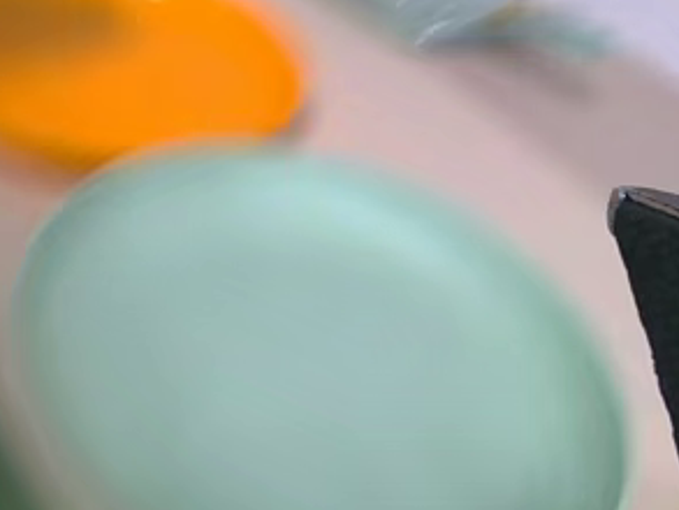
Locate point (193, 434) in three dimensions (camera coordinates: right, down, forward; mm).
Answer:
(-42, 51, 263)

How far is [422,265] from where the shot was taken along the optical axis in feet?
1.144

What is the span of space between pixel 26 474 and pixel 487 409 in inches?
5.68

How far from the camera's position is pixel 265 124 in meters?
0.404

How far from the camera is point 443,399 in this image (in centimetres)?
30.4

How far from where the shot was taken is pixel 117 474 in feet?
0.797

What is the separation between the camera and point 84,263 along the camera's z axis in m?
0.301

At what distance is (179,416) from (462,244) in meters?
0.132

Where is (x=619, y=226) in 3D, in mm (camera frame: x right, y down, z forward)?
(29, -3, 103)

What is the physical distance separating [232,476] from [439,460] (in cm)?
6.4

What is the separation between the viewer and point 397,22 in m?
0.543

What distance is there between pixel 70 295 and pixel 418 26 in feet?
1.070

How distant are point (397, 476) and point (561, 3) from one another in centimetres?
44.2

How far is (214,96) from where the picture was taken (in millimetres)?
414

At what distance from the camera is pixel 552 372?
31.6 cm

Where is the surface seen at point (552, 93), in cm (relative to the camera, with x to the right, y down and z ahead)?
(11.9, -9.2, 53.4)

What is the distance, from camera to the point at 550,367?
31.8cm

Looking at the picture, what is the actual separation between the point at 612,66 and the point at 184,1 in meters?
0.283
